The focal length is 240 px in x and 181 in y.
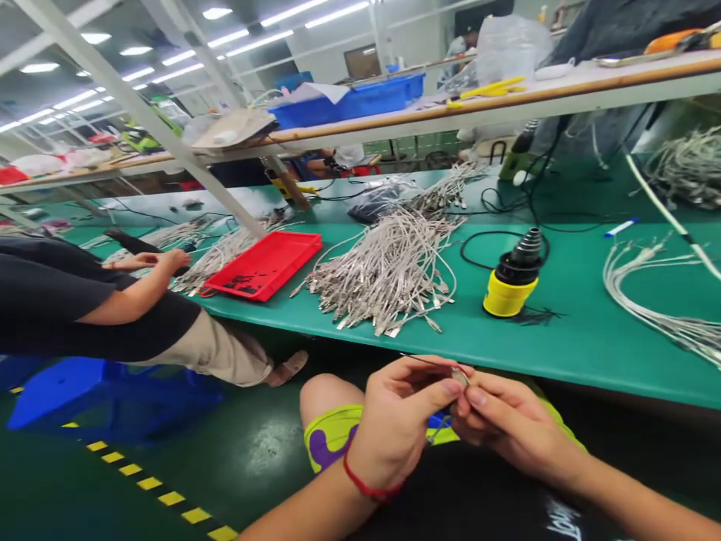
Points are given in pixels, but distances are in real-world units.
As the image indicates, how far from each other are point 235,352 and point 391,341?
64.9cm

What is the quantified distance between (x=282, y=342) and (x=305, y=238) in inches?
30.76

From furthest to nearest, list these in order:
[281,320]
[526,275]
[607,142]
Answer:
[607,142] → [281,320] → [526,275]

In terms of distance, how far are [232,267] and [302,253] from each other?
266 millimetres

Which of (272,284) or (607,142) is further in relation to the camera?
(607,142)

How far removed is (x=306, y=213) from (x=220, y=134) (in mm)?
563

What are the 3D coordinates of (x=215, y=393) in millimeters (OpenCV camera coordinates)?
(-774, 878, 1332)

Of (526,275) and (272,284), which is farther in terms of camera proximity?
(272,284)

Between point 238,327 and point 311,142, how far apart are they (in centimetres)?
89.0

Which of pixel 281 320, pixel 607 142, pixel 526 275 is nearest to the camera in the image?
pixel 526 275

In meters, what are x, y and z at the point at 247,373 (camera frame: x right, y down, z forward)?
(-0.441, 0.535, 0.962)

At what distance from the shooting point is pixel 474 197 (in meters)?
0.942

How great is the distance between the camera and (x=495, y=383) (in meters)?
0.206

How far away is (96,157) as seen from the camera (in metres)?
1.140

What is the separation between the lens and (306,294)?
72.2cm

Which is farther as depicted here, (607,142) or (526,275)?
(607,142)

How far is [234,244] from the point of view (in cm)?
101.1

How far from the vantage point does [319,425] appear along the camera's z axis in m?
0.501

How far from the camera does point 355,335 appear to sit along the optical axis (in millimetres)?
578

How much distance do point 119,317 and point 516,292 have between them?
0.819 metres

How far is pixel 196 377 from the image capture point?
1.282 meters

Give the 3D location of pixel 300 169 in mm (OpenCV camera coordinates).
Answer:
(-616, -1393, 2509)

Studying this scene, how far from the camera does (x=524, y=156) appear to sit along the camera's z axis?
0.871 metres
